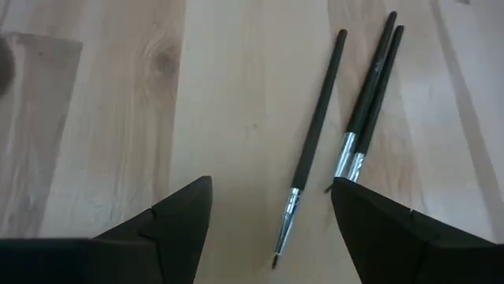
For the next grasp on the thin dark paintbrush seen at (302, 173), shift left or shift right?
right

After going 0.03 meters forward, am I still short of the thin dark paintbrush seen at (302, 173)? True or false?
false

